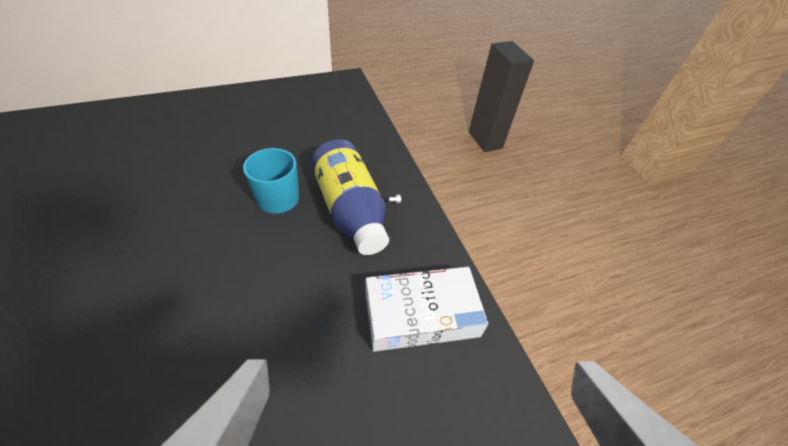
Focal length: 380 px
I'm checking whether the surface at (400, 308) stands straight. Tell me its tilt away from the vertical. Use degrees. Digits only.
90

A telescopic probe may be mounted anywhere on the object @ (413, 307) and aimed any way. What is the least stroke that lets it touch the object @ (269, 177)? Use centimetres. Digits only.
12.8

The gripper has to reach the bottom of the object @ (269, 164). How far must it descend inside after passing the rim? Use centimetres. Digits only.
4.4

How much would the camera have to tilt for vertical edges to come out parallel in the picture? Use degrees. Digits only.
50

